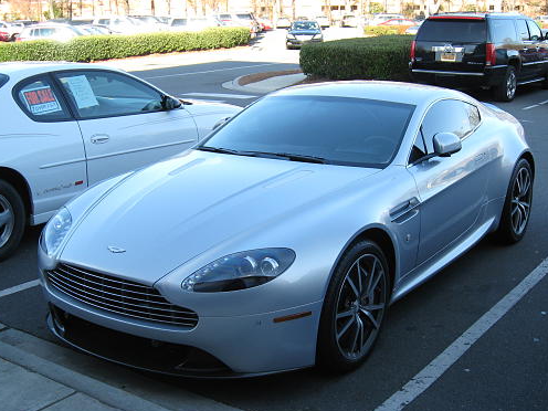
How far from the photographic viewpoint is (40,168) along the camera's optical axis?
5.95 meters

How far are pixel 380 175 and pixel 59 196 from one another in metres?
2.95

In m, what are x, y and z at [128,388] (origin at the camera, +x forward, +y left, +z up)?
(3.82, 0.75, -0.95)

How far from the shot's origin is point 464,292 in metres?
5.14

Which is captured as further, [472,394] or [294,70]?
[294,70]

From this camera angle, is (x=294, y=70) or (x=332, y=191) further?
(x=294, y=70)

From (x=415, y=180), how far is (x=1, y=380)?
2608 millimetres

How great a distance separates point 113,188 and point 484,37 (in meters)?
12.1

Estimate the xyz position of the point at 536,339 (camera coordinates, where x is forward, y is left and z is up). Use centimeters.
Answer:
(436, -156, -80)

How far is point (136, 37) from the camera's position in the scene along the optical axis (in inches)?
1250

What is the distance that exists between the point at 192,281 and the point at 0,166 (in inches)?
112

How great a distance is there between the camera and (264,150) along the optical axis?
4.90 meters

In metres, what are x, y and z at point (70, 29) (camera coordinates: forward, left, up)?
(33.49, 9.18, 7.94)

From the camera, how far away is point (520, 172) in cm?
609

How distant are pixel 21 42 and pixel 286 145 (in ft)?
75.1

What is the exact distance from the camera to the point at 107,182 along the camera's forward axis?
192 inches

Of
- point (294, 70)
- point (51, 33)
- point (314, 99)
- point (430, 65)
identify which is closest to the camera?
point (314, 99)

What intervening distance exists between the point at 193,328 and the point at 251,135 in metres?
1.98

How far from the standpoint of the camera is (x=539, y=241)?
625cm

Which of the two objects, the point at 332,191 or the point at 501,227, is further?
the point at 501,227

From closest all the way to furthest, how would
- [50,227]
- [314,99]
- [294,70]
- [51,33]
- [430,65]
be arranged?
[50,227] → [314,99] → [430,65] → [294,70] → [51,33]

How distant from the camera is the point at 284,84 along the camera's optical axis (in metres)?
19.7

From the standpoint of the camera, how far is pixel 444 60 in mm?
15392
